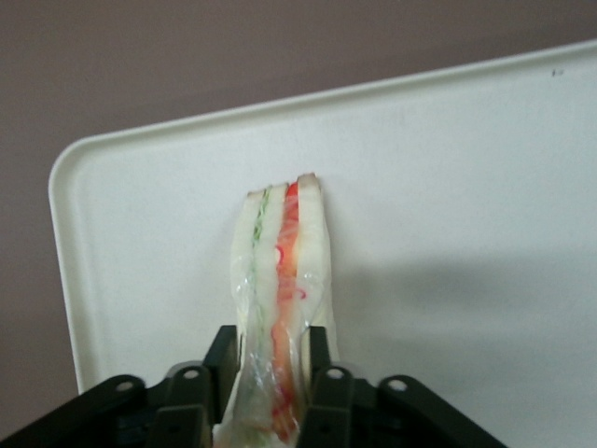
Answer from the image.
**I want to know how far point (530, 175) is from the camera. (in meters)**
0.213

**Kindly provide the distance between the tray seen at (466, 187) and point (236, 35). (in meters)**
0.174

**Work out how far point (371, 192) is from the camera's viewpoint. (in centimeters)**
22.2

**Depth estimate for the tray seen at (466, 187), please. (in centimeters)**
21.6

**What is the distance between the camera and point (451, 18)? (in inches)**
8.6

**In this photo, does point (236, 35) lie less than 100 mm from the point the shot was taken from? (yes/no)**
no

